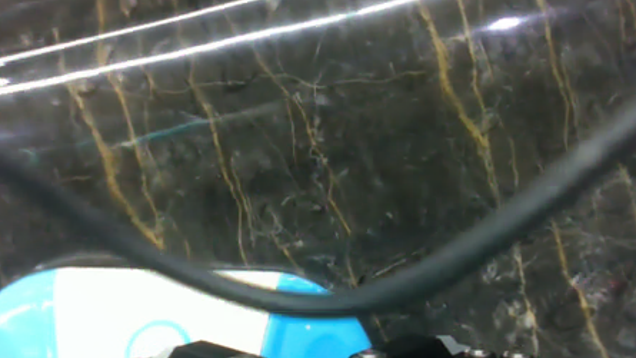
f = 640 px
Q: Give me the range from the camera to the spot at pixel (396, 218).
A: The photo places the spot at pixel (396, 218) at a depth of 27.7 cm.
Q: Give me the range from the camera to the spot at pixel (360, 2).
A: The photo places the spot at pixel (360, 2) at a depth of 26.7 cm.
Q: Give me the range from the camera to the spot at pixel (562, 224).
A: The photo places the spot at pixel (562, 224) at a depth of 27.8 cm.
Q: Give me the range from the camera to the spot at pixel (619, 341).
A: The photo places the spot at pixel (619, 341) at a depth of 28.2 cm.
Q: Give me the range from the camera to the spot at pixel (259, 47).
A: The photo places the spot at pixel (259, 47) at a depth of 26.7 cm.
Q: Give me the range from the camera to the spot at pixel (333, 264).
A: The photo places the spot at pixel (333, 264) at a depth of 27.9 cm.
Q: Checking: how far is the spot at pixel (532, 83) from my camera right now?
A: The distance between the lens and the spot at pixel (532, 83) is 27.0 cm.
Q: Distance, the spot at pixel (360, 2) to the spot at pixel (562, 224)?
A: The actual distance between the spot at pixel (360, 2) and the spot at pixel (562, 224) is close to 12.8 cm.
